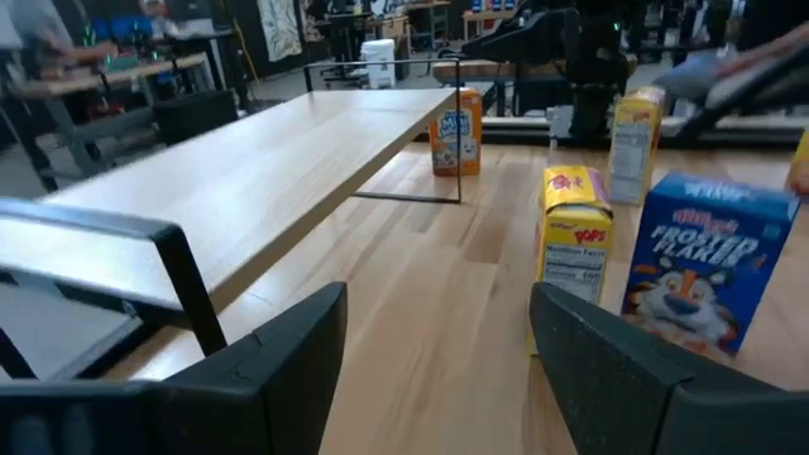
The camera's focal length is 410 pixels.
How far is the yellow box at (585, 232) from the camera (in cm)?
23.3
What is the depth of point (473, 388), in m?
0.29
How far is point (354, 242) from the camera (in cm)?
48.1
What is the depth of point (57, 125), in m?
2.64
